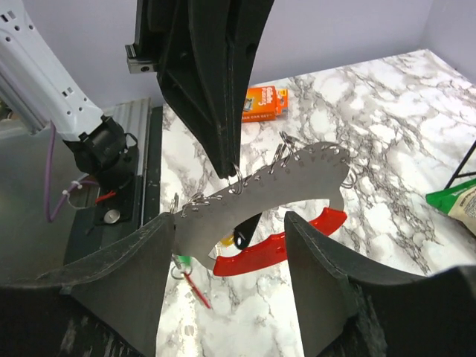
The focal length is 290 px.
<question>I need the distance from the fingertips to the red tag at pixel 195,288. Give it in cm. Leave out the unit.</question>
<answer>30</answer>
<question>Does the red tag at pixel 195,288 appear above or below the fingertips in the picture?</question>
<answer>below</answer>
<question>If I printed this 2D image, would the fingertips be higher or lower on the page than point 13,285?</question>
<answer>higher</answer>
